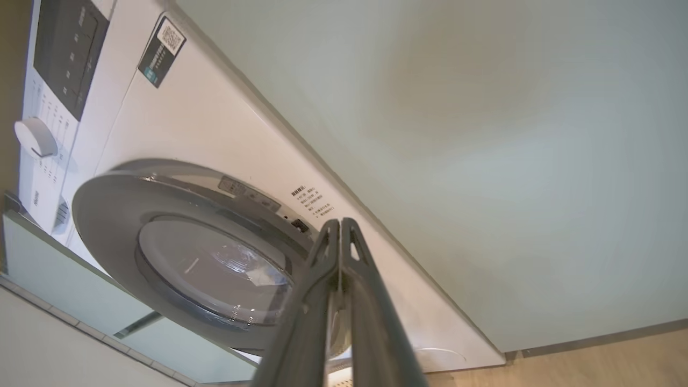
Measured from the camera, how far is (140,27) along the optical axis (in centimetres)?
20.7

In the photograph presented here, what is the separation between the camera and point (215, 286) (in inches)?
21.02

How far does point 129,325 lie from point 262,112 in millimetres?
855

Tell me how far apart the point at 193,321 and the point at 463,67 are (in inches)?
25.30

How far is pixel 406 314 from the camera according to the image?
40.2 cm

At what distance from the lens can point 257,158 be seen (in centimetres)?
27.0

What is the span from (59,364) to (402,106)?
111.6 centimetres

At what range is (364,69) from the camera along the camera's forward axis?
19.9cm

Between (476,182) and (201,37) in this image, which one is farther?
(476,182)

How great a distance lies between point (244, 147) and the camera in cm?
26.3

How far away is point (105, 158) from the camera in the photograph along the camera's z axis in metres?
0.319

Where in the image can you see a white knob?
(34, 137)

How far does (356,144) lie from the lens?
0.788 ft

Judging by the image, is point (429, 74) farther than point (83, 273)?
No

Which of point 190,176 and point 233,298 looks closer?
point 190,176

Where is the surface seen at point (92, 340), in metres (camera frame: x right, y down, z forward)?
(-0.757, 0.447, 0.760)

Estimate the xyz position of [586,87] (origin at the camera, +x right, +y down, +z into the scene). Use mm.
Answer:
(175, -76, 178)

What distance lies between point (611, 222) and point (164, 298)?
69.4 cm
